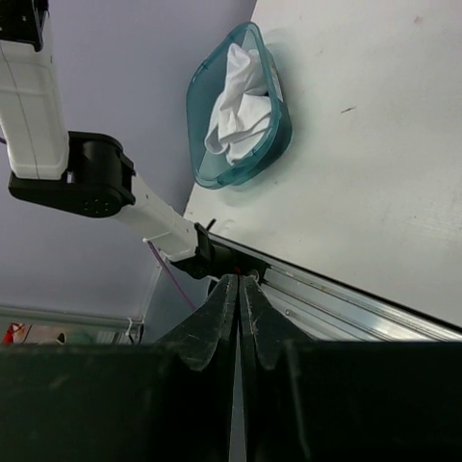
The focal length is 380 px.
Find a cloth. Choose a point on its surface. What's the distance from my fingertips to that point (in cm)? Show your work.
Where the fingertips would meet: at (231, 277), depth: about 14.9 cm
Cloth: at (239, 122), depth: about 72.2 cm
Forward = object depth - fingertip depth = 72.2 - 14.9 = 57.3 cm
Right of the fingertips: about 0.4 cm
Down from the fingertips: about -22.3 cm
Total distance = sqrt(forward^2 + right^2 + down^2) = sqrt(57.3^2 + 0.4^2 + (-22.3)^2) = 61.5 cm
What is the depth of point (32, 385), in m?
0.031
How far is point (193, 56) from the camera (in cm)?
96.1
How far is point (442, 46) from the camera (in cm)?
55.8
